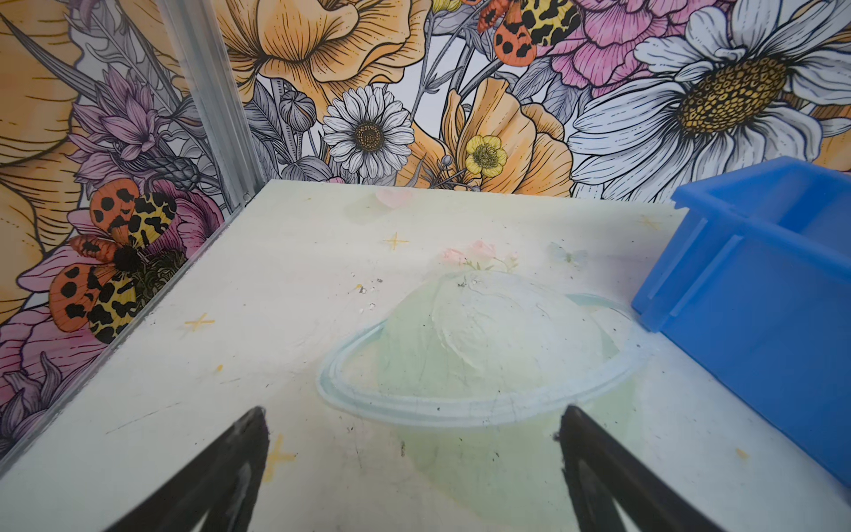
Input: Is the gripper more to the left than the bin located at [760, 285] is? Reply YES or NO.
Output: YES
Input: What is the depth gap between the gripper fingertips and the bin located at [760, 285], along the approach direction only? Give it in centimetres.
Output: 9.6 centimetres
